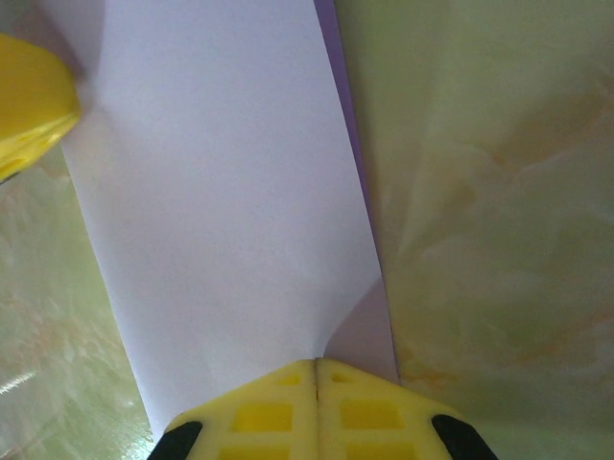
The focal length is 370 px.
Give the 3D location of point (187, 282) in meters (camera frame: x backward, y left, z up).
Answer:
(-0.110, 0.036, -0.015)

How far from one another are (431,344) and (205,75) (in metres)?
0.077

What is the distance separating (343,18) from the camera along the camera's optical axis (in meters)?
0.067

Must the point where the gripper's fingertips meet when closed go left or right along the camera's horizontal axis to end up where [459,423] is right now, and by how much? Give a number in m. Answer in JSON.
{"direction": "right", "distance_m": 0.023}

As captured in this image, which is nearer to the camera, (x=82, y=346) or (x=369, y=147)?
(x=369, y=147)

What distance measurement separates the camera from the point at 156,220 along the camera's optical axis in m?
0.109

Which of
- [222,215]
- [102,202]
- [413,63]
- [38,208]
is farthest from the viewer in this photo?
[38,208]

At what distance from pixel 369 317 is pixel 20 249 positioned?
16.5 centimetres

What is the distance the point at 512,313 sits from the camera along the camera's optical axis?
0.067m

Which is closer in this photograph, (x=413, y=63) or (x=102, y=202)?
(x=413, y=63)

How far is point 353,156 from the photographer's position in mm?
73

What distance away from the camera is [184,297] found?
113 mm

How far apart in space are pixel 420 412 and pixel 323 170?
49 millimetres

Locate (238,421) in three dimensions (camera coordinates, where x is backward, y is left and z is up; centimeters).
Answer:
(-6.8, 1.3, -3.5)

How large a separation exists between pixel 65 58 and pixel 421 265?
0.383 feet

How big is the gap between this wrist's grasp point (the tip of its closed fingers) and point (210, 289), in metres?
0.038

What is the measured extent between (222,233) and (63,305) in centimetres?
10.8

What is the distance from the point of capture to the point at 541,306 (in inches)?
2.52

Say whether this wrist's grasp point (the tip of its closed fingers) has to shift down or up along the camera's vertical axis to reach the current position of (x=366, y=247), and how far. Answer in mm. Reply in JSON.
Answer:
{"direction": "up", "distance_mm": 33}

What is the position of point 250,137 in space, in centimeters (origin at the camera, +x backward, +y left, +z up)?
(-8.4, 1.3, 2.1)

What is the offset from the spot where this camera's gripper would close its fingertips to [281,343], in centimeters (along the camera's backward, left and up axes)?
(-0.5, 0.9, 0.7)

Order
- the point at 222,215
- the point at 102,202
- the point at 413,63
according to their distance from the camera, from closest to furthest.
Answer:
the point at 413,63, the point at 222,215, the point at 102,202

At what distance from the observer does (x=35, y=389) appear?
0.682 feet

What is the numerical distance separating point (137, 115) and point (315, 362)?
0.261 feet

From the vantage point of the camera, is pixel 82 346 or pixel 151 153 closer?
pixel 151 153

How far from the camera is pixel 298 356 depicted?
9.6cm

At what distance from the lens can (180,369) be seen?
12.5cm
